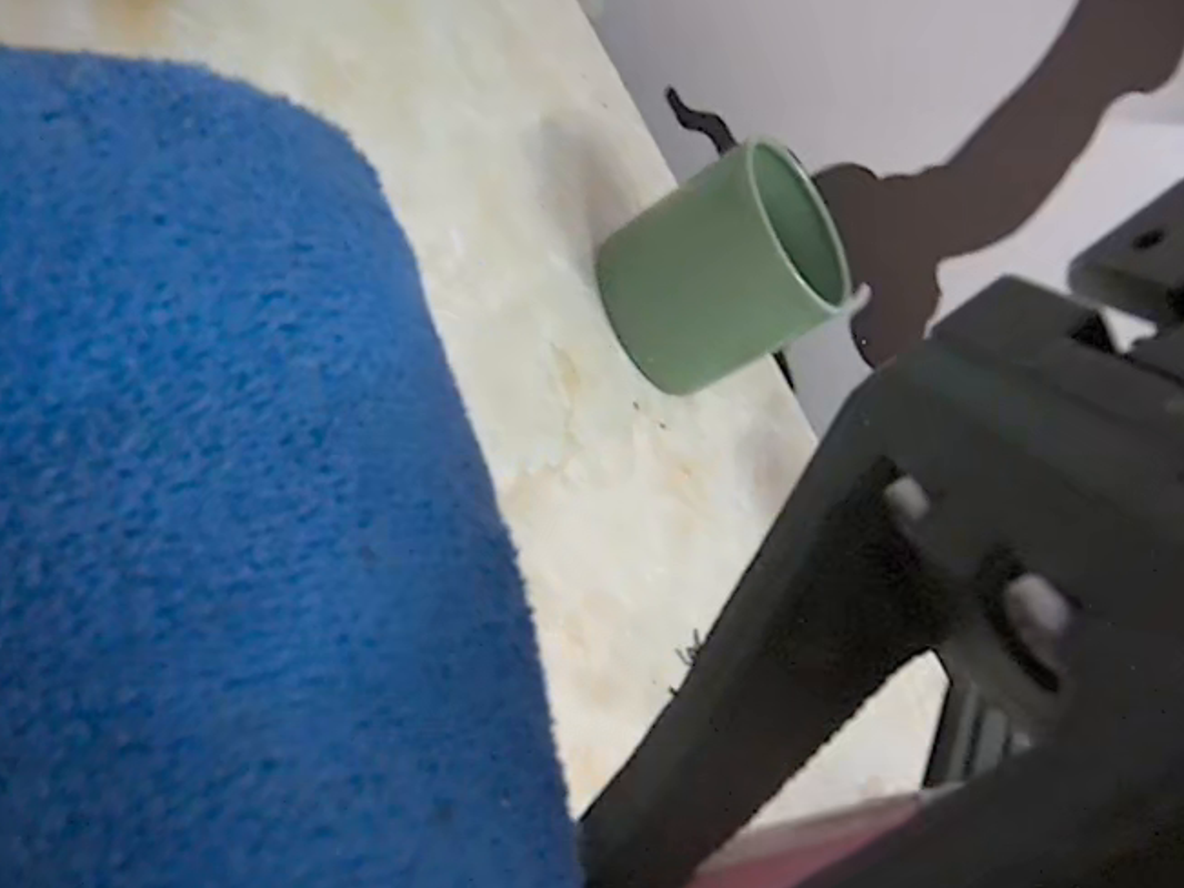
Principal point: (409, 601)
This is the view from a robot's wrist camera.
(1) Write the position of the green cup relative to the camera as x, y, z, in centimetres, using the axes x right, y down, z forward.
Solution: (11.9, -11.4, 49.2)
